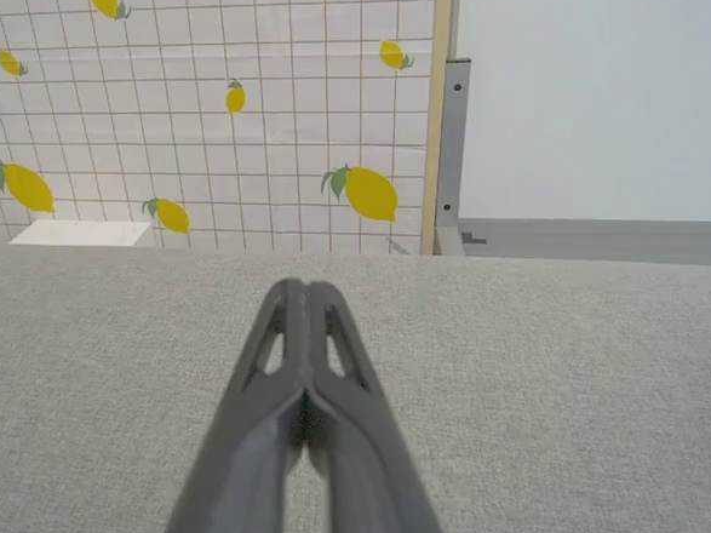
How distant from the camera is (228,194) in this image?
0.964m

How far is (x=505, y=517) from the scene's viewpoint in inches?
9.57

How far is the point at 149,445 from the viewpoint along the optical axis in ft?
0.875

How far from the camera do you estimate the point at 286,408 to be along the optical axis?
3.14 inches

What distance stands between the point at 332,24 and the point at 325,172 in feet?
0.727

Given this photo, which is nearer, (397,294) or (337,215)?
(397,294)

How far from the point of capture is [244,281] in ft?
1.317

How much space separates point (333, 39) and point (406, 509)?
84.3 centimetres

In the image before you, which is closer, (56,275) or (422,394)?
(422,394)

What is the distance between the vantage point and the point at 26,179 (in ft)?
3.196

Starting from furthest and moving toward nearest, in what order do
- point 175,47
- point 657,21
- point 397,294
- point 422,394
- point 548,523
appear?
point 657,21 → point 175,47 → point 397,294 → point 422,394 → point 548,523

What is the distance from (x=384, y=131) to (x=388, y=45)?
0.125m

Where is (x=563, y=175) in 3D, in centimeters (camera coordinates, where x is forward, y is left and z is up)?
(109.9, -36.6, 16.2)

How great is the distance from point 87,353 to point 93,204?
0.749m

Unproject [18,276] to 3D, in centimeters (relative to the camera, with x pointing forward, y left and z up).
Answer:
(40.7, 24.3, -0.8)

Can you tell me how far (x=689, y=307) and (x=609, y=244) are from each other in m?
0.816

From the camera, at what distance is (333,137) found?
906 millimetres

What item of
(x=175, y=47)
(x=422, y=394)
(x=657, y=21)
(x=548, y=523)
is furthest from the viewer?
(x=657, y=21)

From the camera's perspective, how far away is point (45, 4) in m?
0.826

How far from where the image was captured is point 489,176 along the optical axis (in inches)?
43.56

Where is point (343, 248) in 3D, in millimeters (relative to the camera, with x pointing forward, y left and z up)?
(995, 20, 29)

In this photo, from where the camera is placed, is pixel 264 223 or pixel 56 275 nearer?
pixel 56 275

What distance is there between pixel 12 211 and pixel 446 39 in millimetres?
793
